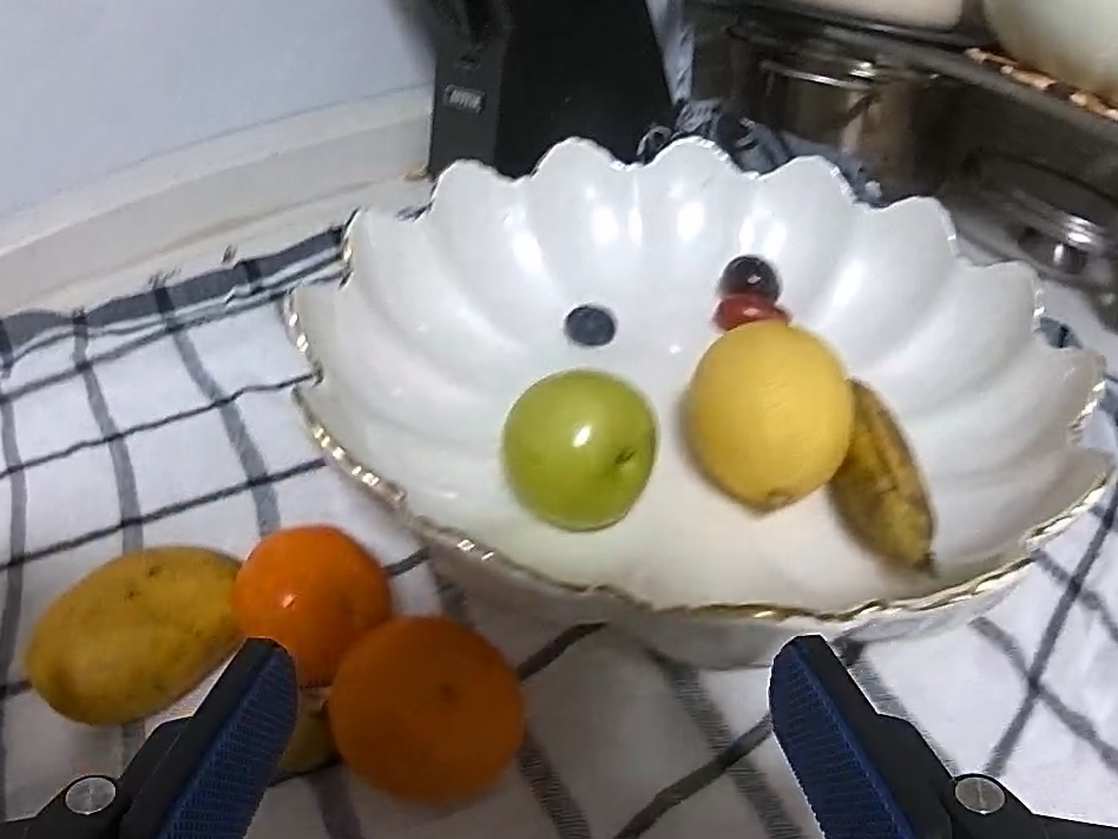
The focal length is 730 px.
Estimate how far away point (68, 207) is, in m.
0.385
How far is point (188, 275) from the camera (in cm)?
39.6
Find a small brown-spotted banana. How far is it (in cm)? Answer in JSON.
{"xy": [882, 474], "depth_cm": 20.7}
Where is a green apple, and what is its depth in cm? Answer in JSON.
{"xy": [579, 447], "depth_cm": 20.9}
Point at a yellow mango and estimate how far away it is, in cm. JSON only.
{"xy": [132, 633], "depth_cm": 17.6}
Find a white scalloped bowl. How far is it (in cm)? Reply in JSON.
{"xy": [982, 297], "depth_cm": 26.3}
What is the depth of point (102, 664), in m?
0.167
